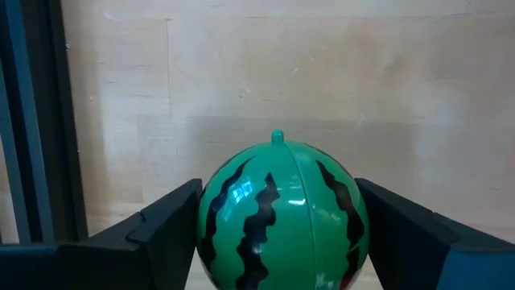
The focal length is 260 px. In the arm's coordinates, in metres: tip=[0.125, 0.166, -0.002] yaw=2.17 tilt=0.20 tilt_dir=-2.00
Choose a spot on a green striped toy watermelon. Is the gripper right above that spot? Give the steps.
Green striped toy watermelon: pixel (280, 213)
Where the gripper would land: (283, 193)
Offset right in the image: about 0.000 m
Offset up in the image: about 0.009 m (measured parallel to the ground, though from here the point appears below the landing spot)
Image right, in the arm's axes = (cos(yaw), sin(yaw)) = (cos(2.17), sin(2.17)) = (-0.564, 0.826)
Image up, in the arm's axes = (-sin(yaw), cos(yaw)) = (-0.826, -0.564)
Move = offset right * image right + offset up * image up = 0.000 * (-0.564, 0.826) + 0.009 * (-0.826, -0.564) = (-0.007, -0.005) m
Target = tip + move = (0.125, 0.166) + (-0.007, -0.005) = (0.118, 0.161) m
Length of the move = sqrt((-0.007)^2 + (-0.005)^2) = 0.009 m
Lined up (within 0.02 m)? 0.009 < 0.02, so yes
